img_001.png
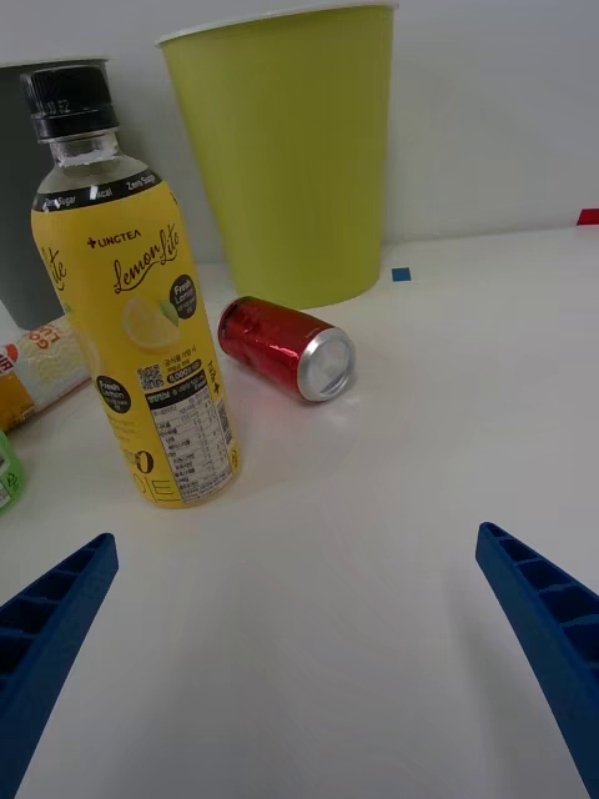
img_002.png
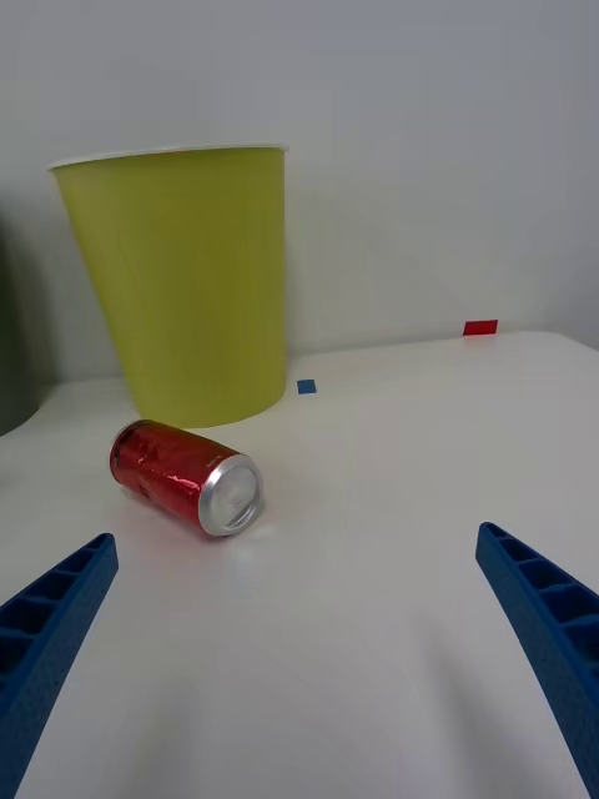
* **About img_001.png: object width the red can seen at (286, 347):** 6 centimeters
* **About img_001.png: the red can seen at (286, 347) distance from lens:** 33 centimeters
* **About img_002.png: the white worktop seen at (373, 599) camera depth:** 25 centimeters
